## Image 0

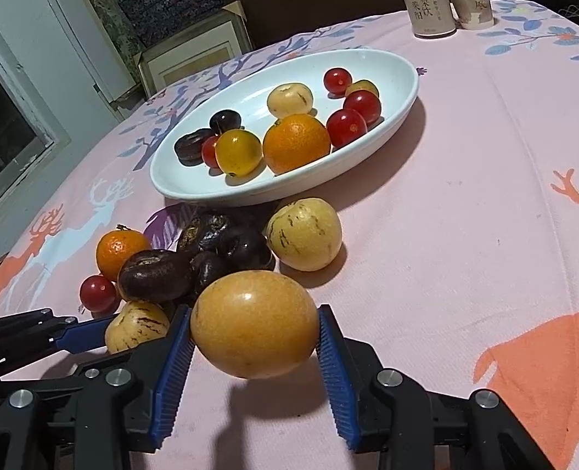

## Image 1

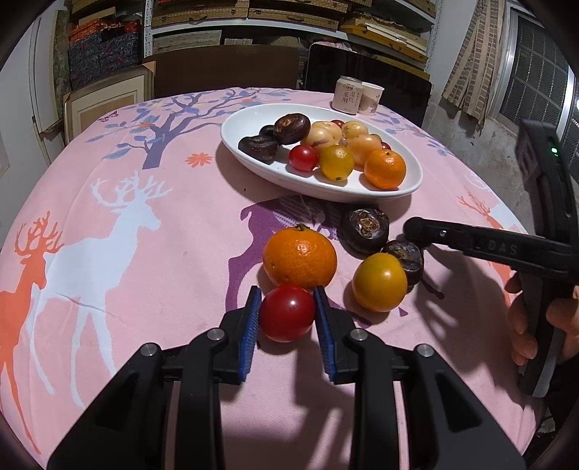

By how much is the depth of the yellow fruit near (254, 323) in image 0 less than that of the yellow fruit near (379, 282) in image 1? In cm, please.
2.1 cm.
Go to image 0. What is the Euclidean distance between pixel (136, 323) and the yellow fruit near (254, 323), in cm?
8.9 cm.
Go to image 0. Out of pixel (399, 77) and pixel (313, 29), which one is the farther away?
Pixel (313, 29).
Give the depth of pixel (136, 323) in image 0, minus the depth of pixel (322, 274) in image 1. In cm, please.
3.4 cm.
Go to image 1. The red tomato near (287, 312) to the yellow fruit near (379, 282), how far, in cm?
6.0 cm.
